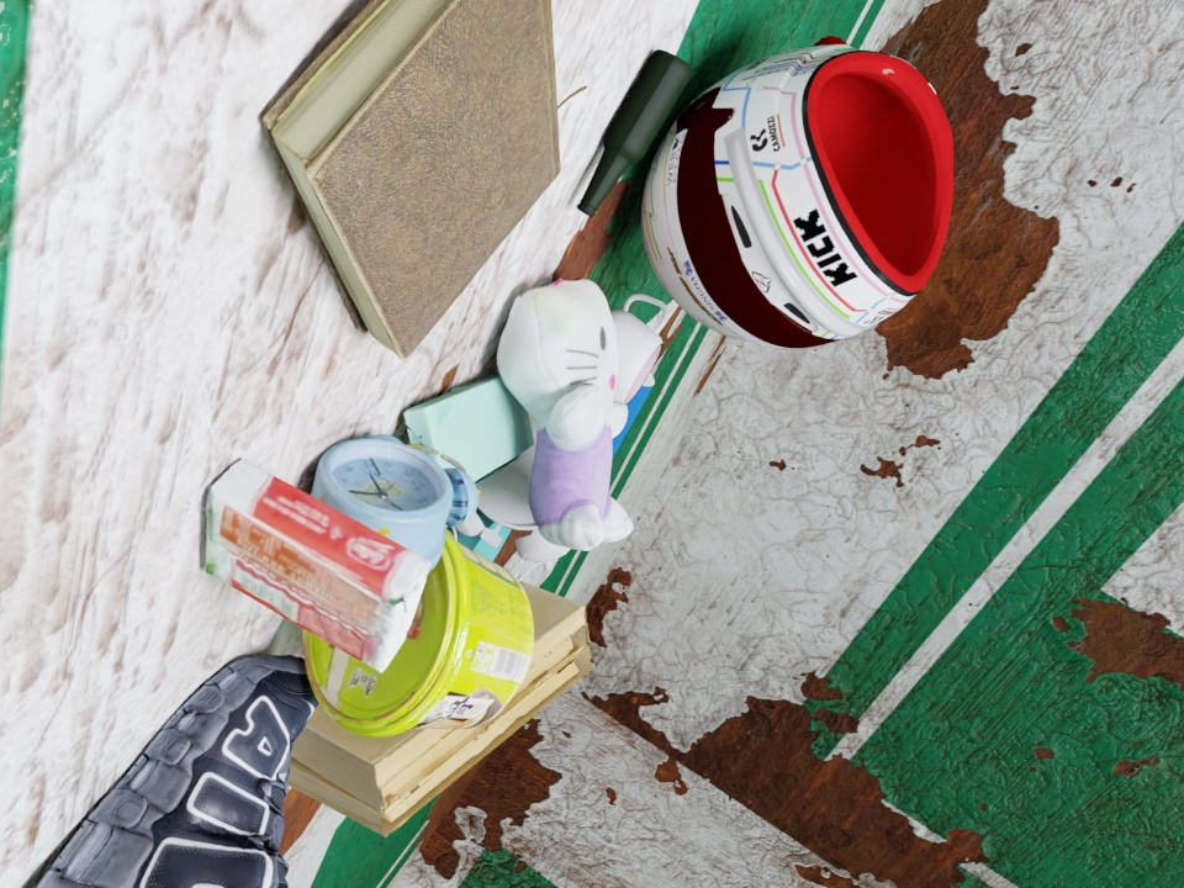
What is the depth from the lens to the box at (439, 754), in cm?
91.3
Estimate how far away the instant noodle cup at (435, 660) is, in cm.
75.4
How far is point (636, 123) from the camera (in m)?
0.796
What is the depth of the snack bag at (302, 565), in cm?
58.0
